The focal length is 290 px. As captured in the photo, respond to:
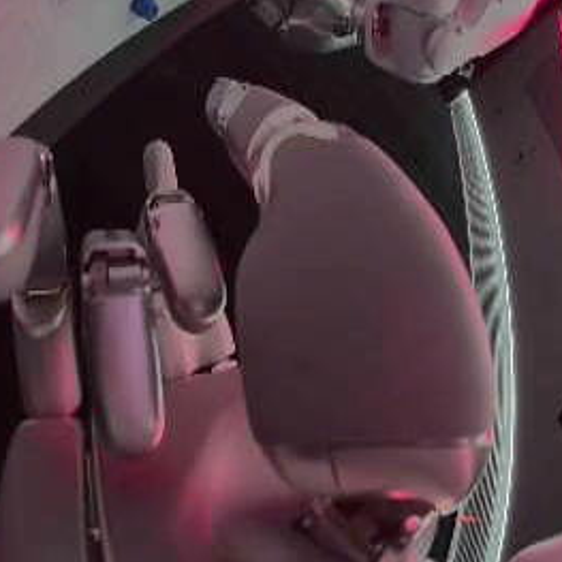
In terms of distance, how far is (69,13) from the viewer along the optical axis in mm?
126

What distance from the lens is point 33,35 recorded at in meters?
0.11

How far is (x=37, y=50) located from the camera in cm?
12.0

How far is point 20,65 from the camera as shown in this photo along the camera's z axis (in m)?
0.11
